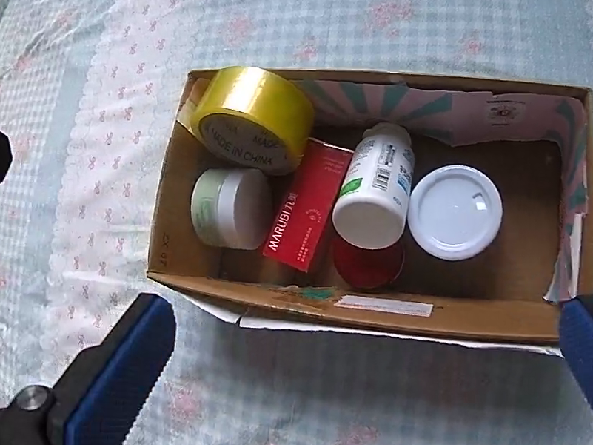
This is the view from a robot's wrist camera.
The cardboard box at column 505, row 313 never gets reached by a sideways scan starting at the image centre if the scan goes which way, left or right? left
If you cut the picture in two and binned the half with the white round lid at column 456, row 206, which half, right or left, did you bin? right
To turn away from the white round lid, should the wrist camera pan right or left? left
